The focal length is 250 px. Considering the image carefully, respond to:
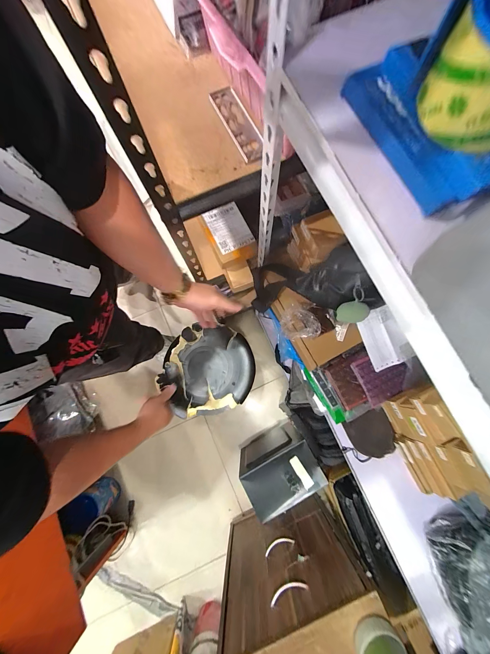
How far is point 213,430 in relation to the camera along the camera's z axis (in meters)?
1.24

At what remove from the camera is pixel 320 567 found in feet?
2.30

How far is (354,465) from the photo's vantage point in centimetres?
66.0

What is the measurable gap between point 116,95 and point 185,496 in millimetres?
1358

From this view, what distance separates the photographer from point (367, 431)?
647 millimetres

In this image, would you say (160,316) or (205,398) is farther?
(160,316)

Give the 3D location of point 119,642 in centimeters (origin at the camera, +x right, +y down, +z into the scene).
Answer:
(-53.3, 133.9, 106.2)

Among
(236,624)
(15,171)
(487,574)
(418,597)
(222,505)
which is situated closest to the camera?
(15,171)

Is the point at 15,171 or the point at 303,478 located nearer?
the point at 15,171

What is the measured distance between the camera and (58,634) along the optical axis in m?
0.51

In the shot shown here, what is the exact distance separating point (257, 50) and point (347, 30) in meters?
0.17

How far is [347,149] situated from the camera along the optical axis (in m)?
0.22

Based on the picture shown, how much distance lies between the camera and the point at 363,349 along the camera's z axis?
2.027 ft

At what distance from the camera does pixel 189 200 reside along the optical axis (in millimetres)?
417

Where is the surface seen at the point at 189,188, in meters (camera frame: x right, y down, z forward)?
(-0.093, -0.231, 0.416)

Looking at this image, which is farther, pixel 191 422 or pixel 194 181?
pixel 191 422

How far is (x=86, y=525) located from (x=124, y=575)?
35.0cm

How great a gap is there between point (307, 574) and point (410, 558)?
0.28 meters

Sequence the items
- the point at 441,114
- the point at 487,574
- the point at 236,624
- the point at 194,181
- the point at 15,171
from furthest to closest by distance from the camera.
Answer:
the point at 236,624 → the point at 487,574 → the point at 194,181 → the point at 15,171 → the point at 441,114

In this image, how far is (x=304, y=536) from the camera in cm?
84.6

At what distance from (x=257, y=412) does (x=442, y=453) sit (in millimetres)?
841

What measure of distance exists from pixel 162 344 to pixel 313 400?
787 millimetres

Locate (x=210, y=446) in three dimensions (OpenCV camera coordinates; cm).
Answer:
(-16.8, 57.7, 121.4)
